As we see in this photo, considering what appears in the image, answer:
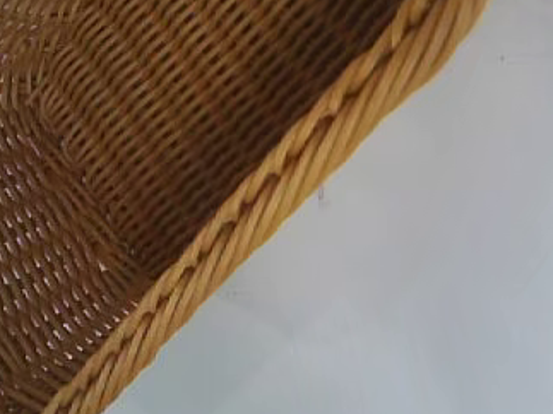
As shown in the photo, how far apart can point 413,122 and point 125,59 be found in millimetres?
138

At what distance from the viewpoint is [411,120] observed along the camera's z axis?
29.9 centimetres

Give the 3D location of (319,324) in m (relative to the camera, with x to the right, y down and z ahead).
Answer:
(0.016, 0.044, 0.337)

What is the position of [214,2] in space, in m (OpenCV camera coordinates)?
(-0.024, -0.080, 0.339)

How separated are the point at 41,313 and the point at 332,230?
0.418ft

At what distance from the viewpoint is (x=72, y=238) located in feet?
1.259

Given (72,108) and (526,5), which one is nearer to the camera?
(526,5)

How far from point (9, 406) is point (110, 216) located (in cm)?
9.3

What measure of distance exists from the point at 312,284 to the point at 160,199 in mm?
81

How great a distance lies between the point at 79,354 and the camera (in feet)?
1.184

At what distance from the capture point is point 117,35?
0.373 m

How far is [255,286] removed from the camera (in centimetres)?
35.3

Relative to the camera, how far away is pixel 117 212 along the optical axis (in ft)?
1.278

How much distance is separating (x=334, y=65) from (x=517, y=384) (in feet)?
0.406

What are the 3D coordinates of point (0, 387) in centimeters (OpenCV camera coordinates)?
(-10.4, 6.8, 34.1)

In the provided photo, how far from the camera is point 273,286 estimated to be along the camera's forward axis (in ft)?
1.142

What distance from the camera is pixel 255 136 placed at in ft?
1.106

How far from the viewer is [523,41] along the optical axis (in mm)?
270

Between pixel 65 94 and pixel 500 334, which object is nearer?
pixel 500 334

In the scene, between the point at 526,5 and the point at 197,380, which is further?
the point at 197,380

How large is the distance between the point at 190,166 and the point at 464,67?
0.418ft
